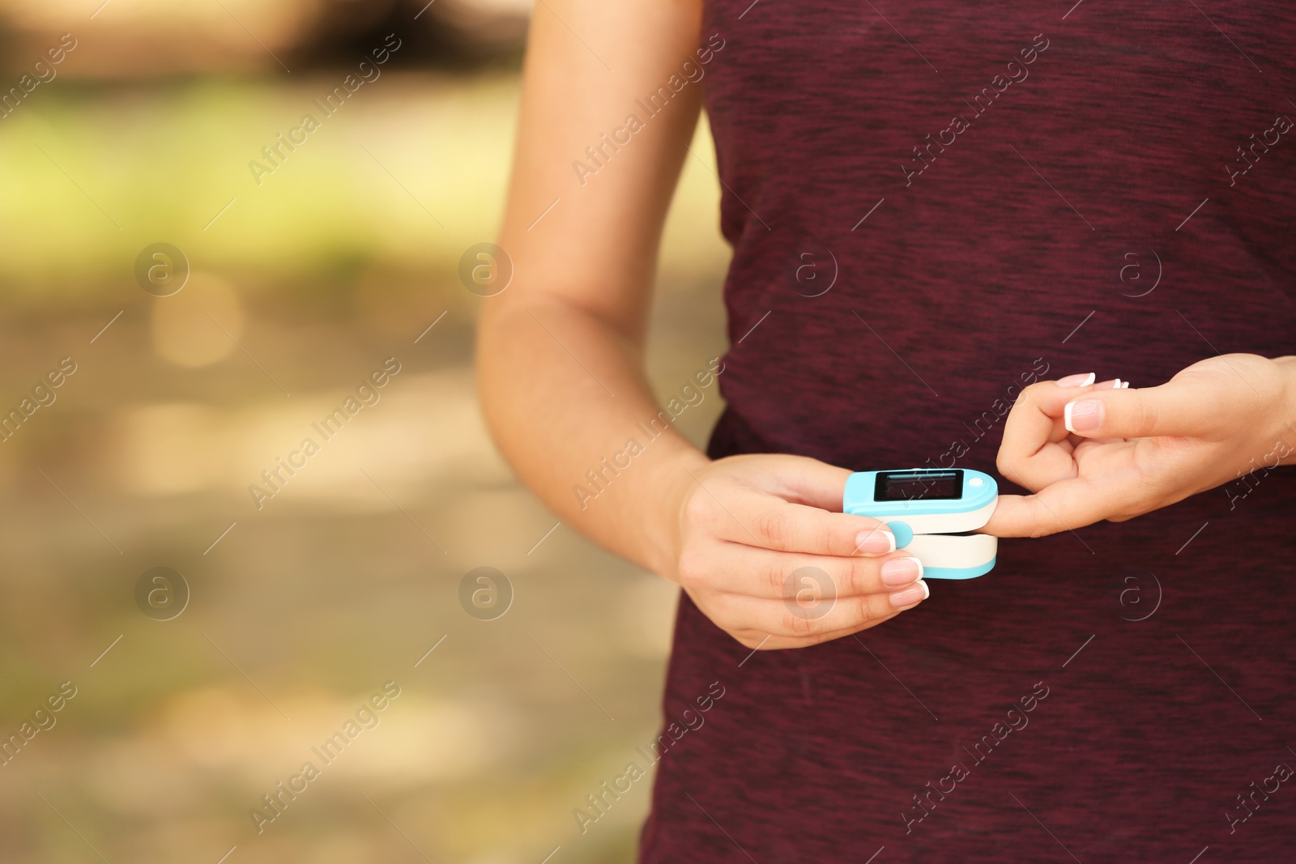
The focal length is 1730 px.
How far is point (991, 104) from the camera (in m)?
0.65
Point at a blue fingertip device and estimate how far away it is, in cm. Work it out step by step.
Pixel: (932, 516)
Edges: (848, 477), (998, 546)
Size in pixels = sqrt((998 - 848)^2 + (546 - 477)^2) = 165 px
Real size: about 5.9 cm
Distance = focal length * real size / size in pixels = 1730 * 5.9 / 165 = 61.9 cm
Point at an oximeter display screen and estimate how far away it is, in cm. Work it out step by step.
Pixel: (919, 486)
Edges: (874, 488), (962, 483)
Size in pixels = sqrt((962 - 874)^2 + (488 - 483)^2) = 88 px
Real size: about 3.2 cm
Distance = focal length * real size / size in pixels = 1730 * 3.2 / 88 = 62.9 cm
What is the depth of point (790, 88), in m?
0.67
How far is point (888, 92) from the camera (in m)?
0.66
